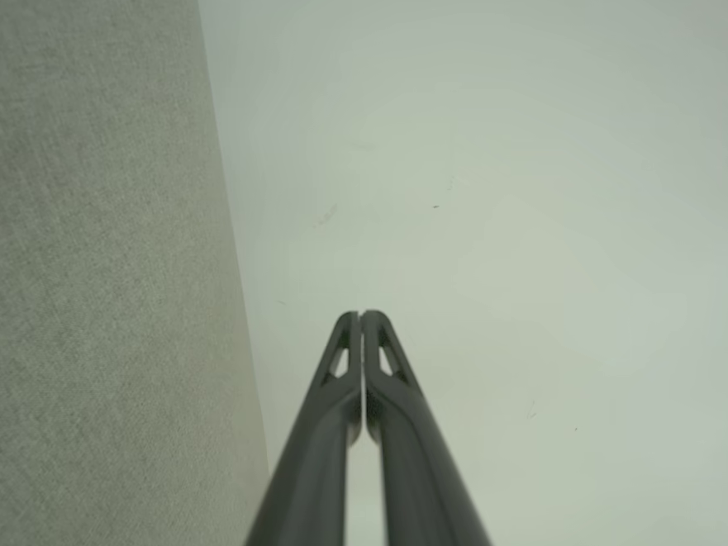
[request] Estimate, in the real 3D scene, the distance from the surface at (673, 379) to the surface at (45, 348).
[A] 0.990 m
[B] 3.741 m
[C] 1.925 m
[reply] [A] 0.990 m
[request] What depth does the camera see the surface at (235, 281) at?
[A] 0.741 m
[B] 0.390 m
[reply] [B] 0.390 m
[request] Is the surface at (341, 234) or is the surface at (276, 66) the farther one from the camera?
[A] the surface at (341, 234)
[B] the surface at (276, 66)
[reply] [A] the surface at (341, 234)
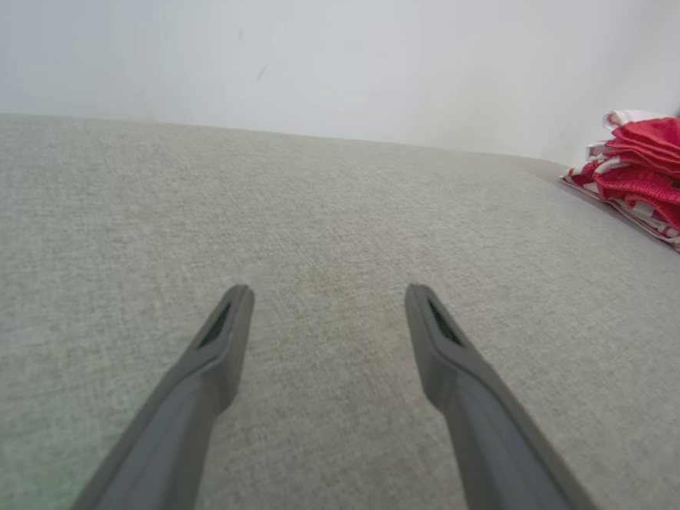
[request] Estimate, in the real 3D scene, the distance from the surface at (45, 143) to the surface at (143, 204).
[A] 0.070 m
[B] 0.120 m
[reply] [A] 0.070 m
[request] What depth does the camera see the surface at (485, 286) at?
[A] 0.104 m
[B] 0.170 m
[reply] [B] 0.170 m
[request] Is the surface at (564, 108) or is the surface at (417, 189) the farther one from the camera?
[A] the surface at (564, 108)
[B] the surface at (417, 189)
[reply] [A] the surface at (564, 108)
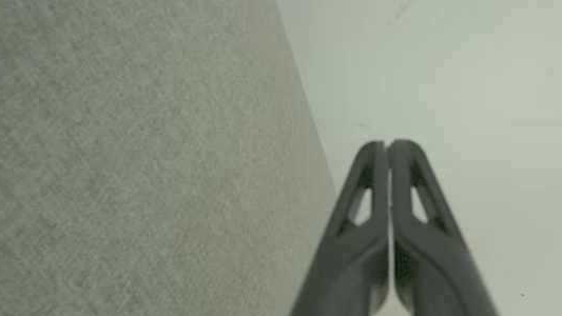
[request] Estimate, in the real 3D scene, the distance from the surface at (119, 54) to the surface at (386, 48).
[A] 0.786 m
[B] 1.325 m
[C] 0.277 m
[D] 0.466 m
[reply] [D] 0.466 m
[request] What depth does the camera see the surface at (231, 46) at?
[A] 0.292 m
[B] 0.584 m
[C] 0.146 m
[D] 0.073 m
[reply] [A] 0.292 m
[request] Is the surface at (386, 48) or is the surface at (51, 39) the farther one from the camera?
[A] the surface at (51, 39)
[B] the surface at (386, 48)
[reply] [B] the surface at (386, 48)
